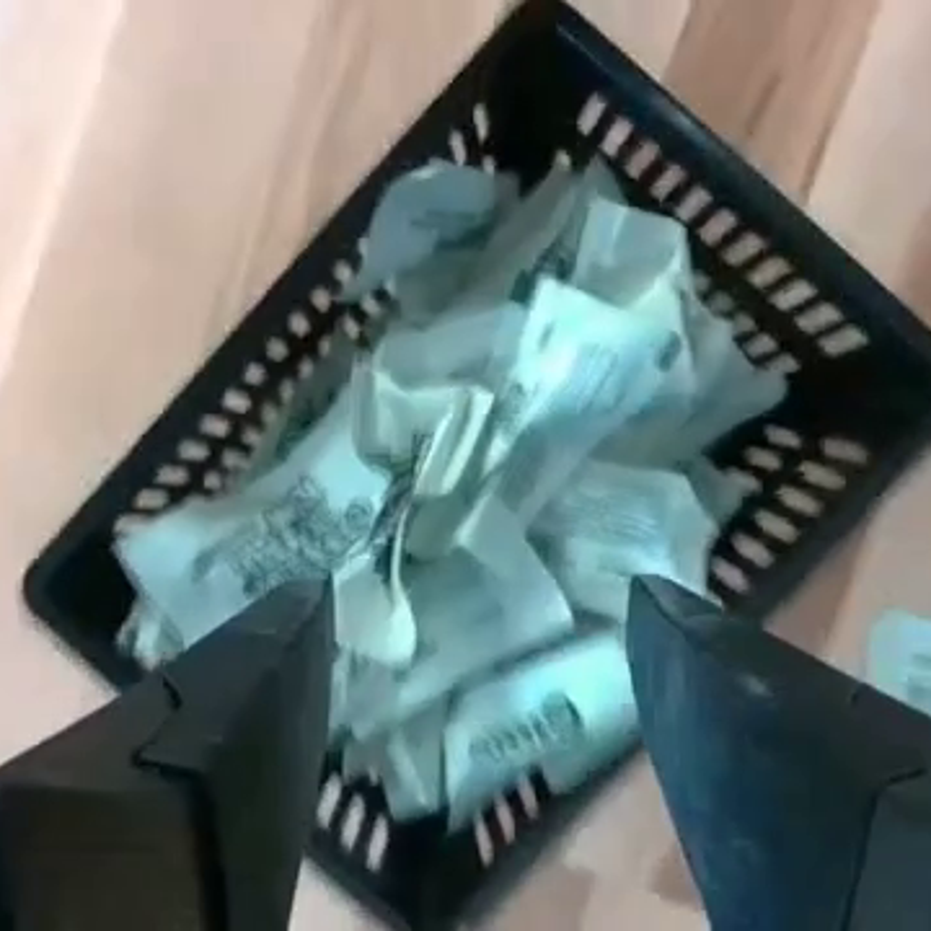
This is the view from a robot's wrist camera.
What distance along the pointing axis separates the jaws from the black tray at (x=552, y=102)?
8.2 cm.
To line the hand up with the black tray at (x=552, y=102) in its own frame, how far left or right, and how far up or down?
Move 1.6 cm to the right and 6.8 cm up.
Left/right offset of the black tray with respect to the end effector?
Maybe 1.6 cm to the right.
